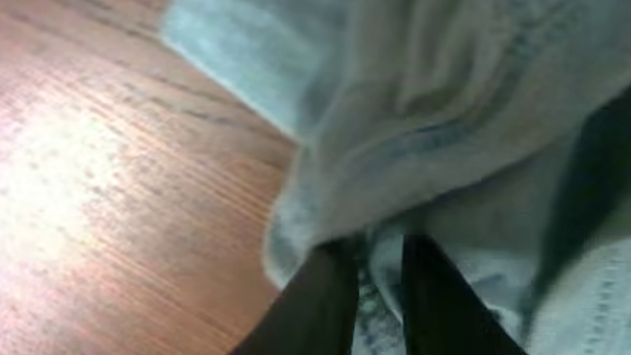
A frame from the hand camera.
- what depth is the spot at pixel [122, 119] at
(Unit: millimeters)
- 163 mm.
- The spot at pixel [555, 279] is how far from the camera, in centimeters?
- 11.8 cm.
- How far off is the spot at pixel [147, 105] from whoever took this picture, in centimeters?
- 15.7 cm.
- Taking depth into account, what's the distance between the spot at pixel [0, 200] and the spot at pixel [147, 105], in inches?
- 3.0 in.
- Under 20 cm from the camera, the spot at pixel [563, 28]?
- Yes.
